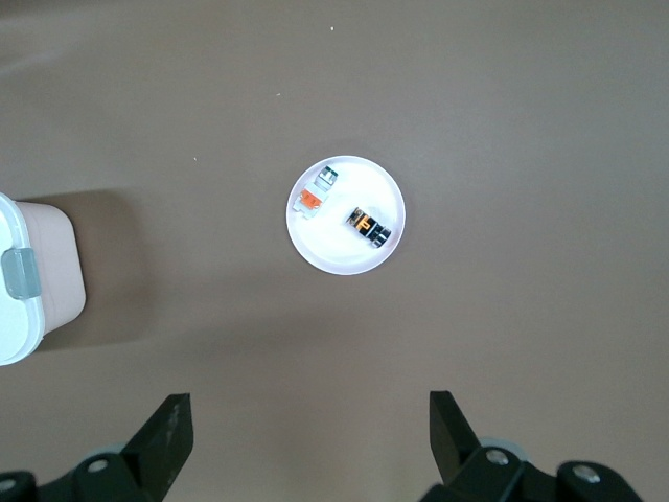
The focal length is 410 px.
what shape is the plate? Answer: the plate is round.
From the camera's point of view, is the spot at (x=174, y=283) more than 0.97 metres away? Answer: no
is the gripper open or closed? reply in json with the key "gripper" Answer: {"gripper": "open"}
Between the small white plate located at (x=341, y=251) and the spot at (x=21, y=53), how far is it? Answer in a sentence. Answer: It's about 0.600 metres.
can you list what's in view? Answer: there's a white plate with two small colourful items on it, a white lidded container, and two black gripper fingers.
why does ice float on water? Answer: ice floats because it's less dense than liquid water.
